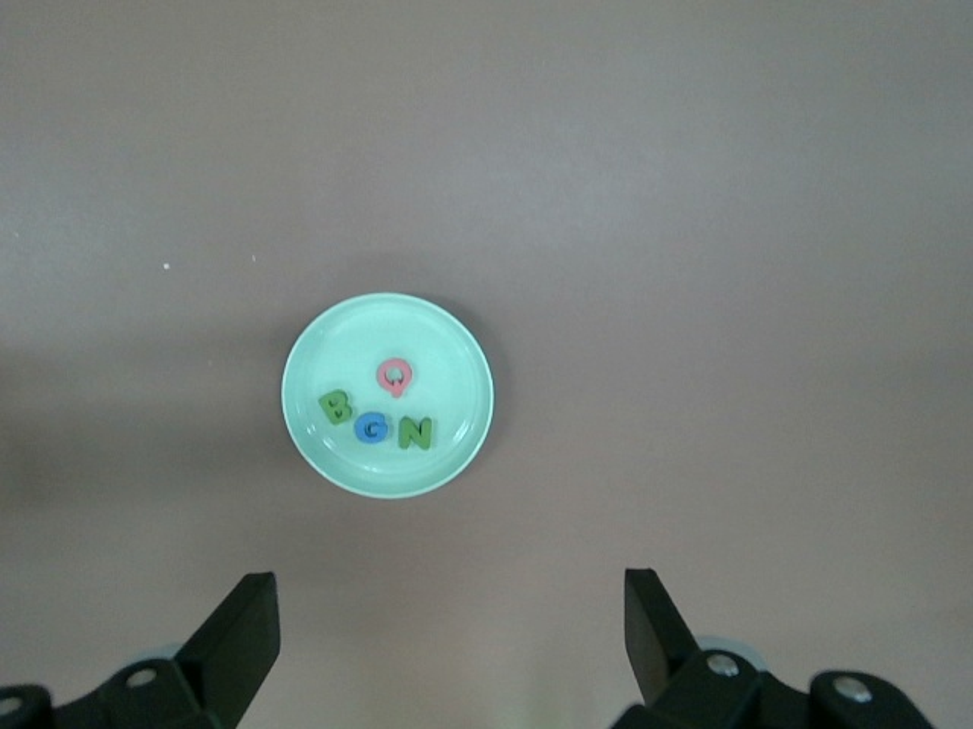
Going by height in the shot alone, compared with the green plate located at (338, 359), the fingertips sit lower.
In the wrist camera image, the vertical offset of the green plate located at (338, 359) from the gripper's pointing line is 2.0 cm up.
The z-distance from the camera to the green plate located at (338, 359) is 56.4 cm.
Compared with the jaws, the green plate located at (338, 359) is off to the left.
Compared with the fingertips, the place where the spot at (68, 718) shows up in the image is lower.
